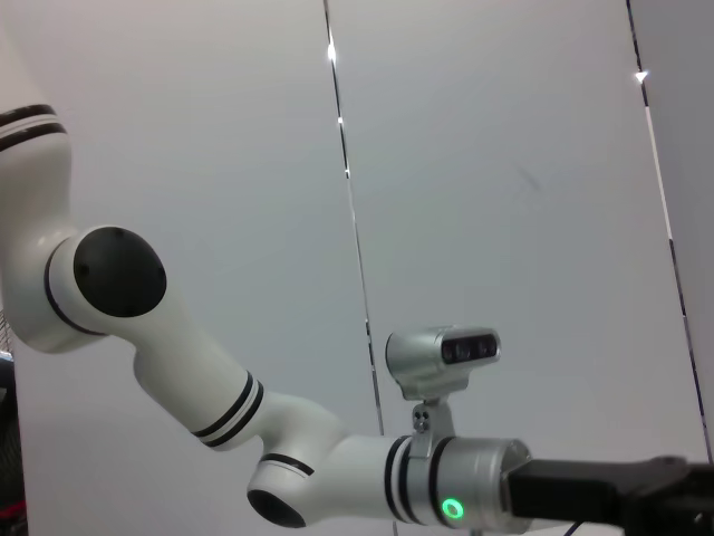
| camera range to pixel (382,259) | 83.8 centimeters |
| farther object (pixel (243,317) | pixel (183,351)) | Pixel (243,317) |
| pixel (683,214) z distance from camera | 83.1 centimeters |
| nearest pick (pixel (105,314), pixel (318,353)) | Pixel (105,314) |
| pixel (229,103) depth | 84.1 centimeters |
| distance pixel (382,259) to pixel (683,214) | 37.0 centimeters |
